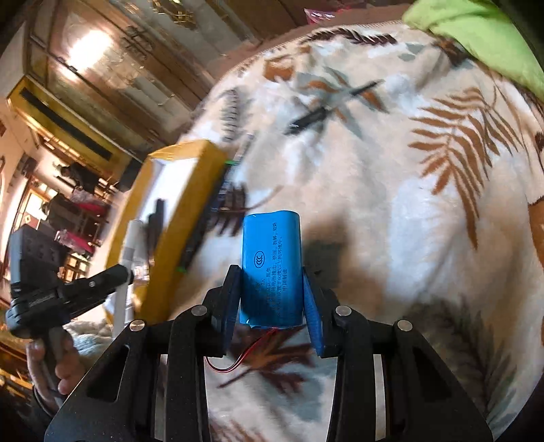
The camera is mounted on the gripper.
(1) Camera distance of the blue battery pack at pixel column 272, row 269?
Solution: 0.11 m.
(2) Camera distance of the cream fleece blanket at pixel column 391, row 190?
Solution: 0.14 m.
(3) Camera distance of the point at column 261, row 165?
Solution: 0.22 m.
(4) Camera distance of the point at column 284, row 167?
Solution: 0.20 m.
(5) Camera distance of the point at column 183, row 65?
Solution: 0.98 m.
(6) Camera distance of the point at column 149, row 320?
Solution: 0.20 m.
